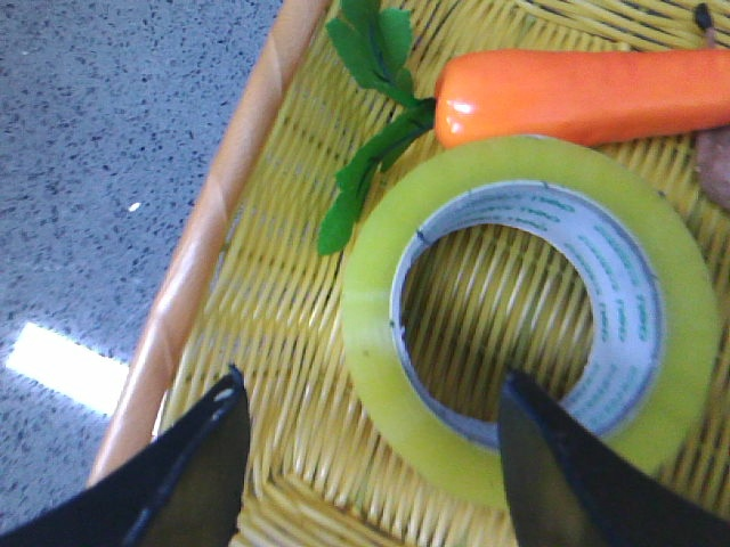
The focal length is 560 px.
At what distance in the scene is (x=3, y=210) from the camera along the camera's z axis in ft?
0.805

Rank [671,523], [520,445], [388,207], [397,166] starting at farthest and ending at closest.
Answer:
1. [397,166]
2. [388,207]
3. [520,445]
4. [671,523]

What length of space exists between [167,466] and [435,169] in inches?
5.08

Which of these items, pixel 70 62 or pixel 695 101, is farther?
pixel 70 62

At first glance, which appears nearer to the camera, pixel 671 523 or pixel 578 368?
pixel 671 523

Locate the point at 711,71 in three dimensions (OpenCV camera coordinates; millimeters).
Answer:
(121, -67, 199)

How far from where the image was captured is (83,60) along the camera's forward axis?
25.7 centimetres

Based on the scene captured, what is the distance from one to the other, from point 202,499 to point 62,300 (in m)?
0.183

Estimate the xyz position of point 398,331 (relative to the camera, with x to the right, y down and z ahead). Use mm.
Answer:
(9, 22, 172)

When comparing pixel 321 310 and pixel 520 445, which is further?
pixel 321 310

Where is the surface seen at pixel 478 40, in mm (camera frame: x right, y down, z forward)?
(45, -92, 234)

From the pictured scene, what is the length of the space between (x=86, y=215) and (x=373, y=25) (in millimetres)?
146

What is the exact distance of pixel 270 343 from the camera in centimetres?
20.3

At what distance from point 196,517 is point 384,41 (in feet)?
0.571

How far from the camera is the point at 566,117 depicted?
200 millimetres

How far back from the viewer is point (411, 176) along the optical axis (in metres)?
0.183

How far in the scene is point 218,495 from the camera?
9.5cm

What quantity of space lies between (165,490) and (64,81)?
240 mm

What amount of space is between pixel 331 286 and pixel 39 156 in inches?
5.73

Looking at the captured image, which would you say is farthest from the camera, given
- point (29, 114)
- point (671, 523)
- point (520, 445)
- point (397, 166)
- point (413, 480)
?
point (29, 114)

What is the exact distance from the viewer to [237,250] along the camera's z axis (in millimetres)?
183

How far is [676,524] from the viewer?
6.7 cm

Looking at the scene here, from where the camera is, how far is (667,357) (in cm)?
17.3
